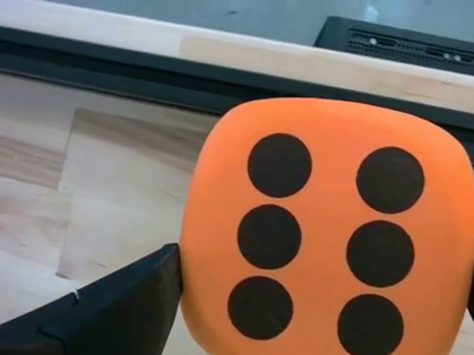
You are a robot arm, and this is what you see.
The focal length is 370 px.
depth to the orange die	10 cm
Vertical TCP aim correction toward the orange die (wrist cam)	Up
